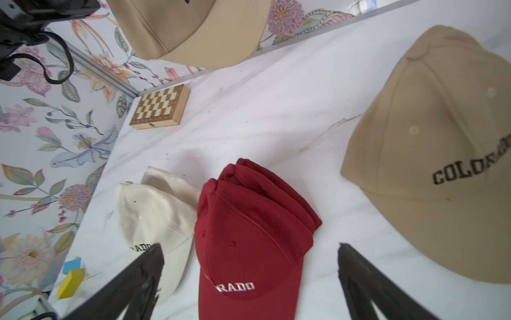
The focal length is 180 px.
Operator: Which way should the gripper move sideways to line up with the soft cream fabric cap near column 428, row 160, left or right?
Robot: Right
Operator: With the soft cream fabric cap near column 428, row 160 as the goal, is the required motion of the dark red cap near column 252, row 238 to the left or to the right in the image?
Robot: Right
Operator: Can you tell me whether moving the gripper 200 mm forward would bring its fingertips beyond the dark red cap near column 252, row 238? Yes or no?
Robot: Yes
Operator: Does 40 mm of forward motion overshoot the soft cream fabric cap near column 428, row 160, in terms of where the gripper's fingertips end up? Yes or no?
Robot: No
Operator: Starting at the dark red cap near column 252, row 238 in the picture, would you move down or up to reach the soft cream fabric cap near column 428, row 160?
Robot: Up
